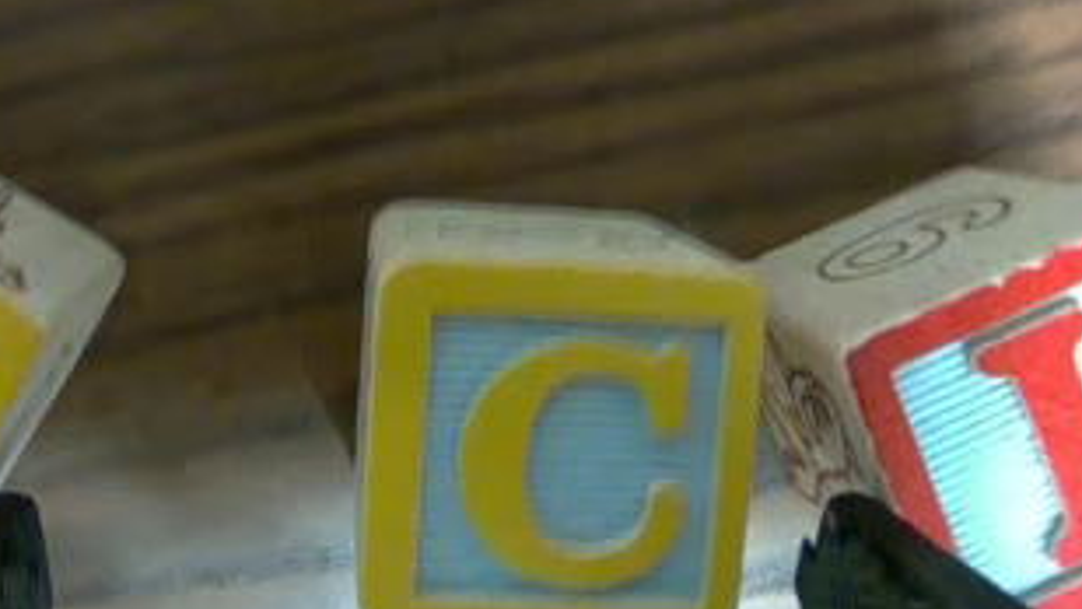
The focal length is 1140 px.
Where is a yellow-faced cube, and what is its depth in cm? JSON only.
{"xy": [562, 323], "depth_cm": 8.4}
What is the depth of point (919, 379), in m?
0.088
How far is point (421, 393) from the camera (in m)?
0.084
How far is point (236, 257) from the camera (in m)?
0.113
